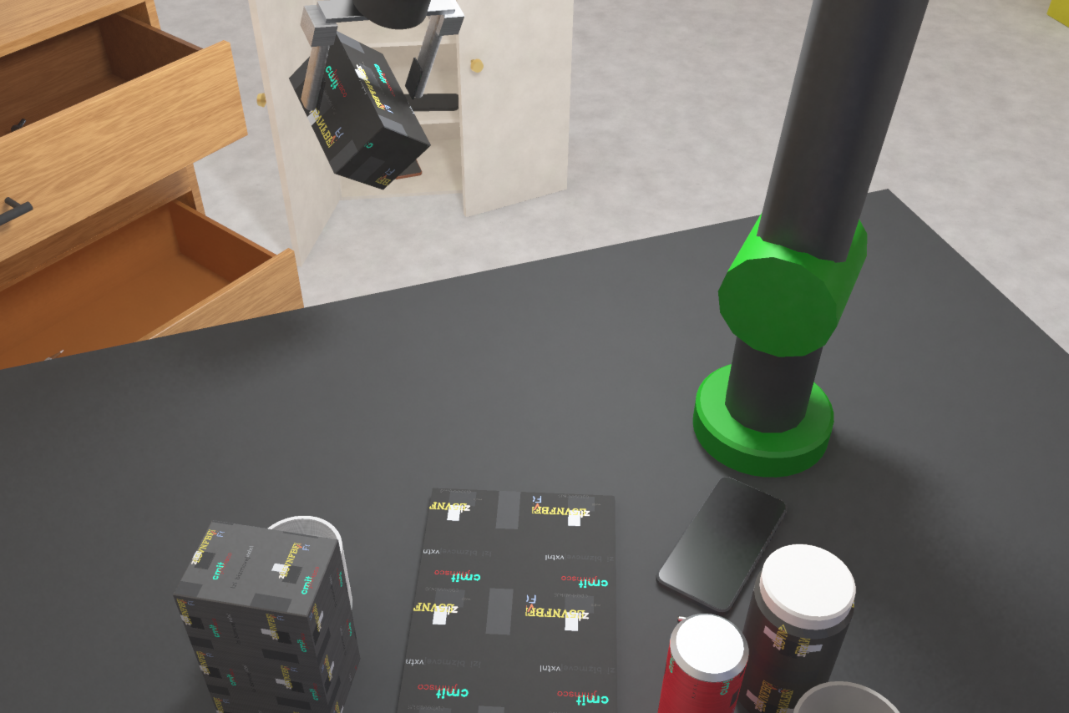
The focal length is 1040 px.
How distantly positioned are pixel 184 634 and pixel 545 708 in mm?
305

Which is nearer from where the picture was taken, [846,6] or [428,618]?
[846,6]

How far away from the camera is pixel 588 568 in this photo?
0.90m

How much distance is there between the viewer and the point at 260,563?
724 millimetres

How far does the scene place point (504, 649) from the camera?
0.84 metres

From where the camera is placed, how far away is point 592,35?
3.15 meters

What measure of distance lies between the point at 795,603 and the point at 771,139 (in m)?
2.16

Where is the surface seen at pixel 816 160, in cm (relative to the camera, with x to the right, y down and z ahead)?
(21.4, -14.9, 79.3)

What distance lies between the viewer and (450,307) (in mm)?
1179

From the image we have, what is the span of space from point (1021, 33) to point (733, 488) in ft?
9.20

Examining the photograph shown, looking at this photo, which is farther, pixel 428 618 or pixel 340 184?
pixel 340 184

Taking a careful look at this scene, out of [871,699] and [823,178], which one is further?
[823,178]

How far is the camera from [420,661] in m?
0.83

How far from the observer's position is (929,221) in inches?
95.98

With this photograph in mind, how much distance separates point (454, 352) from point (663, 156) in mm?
1652

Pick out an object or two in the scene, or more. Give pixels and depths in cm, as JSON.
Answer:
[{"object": "jar", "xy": [794, 626], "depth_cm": 72.2}]

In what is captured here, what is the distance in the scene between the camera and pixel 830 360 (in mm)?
1119

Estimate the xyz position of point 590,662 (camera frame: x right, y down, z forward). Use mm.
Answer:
(45, 244, 835)
